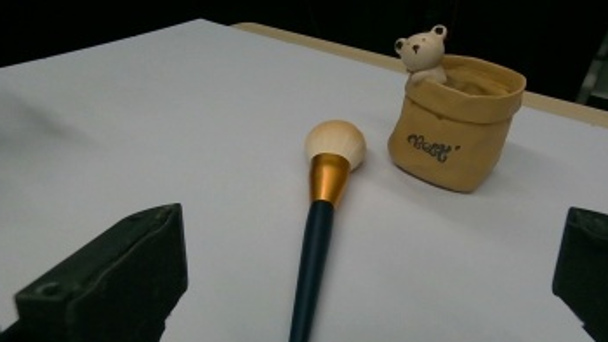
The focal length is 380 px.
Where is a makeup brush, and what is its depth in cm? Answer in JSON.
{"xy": [336, 139], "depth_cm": 27.8}
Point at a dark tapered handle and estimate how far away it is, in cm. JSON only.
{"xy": [320, 217], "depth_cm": 22.9}
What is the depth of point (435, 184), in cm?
28.2
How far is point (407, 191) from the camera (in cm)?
27.5
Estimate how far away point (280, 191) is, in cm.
27.6
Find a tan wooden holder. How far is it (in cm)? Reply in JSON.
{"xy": [450, 131], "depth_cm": 25.0}
